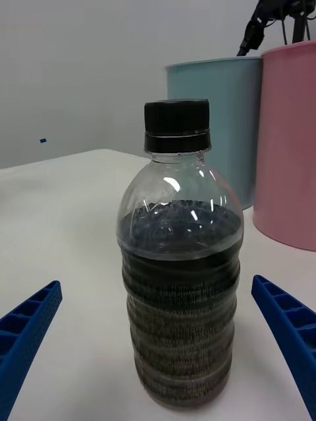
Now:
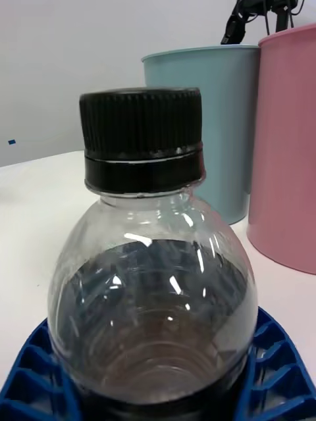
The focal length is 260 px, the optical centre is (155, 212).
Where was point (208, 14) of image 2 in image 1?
[230, 17]
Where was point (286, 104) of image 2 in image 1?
[282, 106]
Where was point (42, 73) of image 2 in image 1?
[71, 77]
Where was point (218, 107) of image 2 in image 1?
[227, 109]
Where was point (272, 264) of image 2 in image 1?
[272, 243]
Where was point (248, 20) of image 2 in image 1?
[267, 25]
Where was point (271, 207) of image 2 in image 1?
[271, 193]
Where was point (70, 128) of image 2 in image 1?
[95, 129]
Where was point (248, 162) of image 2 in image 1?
[255, 157]
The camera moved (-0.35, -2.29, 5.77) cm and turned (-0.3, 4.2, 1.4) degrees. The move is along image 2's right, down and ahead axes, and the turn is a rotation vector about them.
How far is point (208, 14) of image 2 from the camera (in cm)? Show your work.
Same point in image 1: (230, 17)
Lens distortion: too large to triangulate
Estimated depth ≈ 179.5 cm
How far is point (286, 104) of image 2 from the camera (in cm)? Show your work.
Same point in image 1: (282, 106)
Lens distortion: small
With the camera's turn undone = (282, 106) rotated by (0.3, -4.2, -1.4) degrees = (257, 105)
Disparity in x = 257 - 286 = -29 px
Pixels from centre = 257 - 155 = 102 px
Depth = (focal length · move right - pixels from centre · move ahead) / disparity = (260 · (-0.35) - 102 · 5.77) / (-29) = (-91 - 588.54) / (-29) = -679.54 / (-29) = 23.4 cm
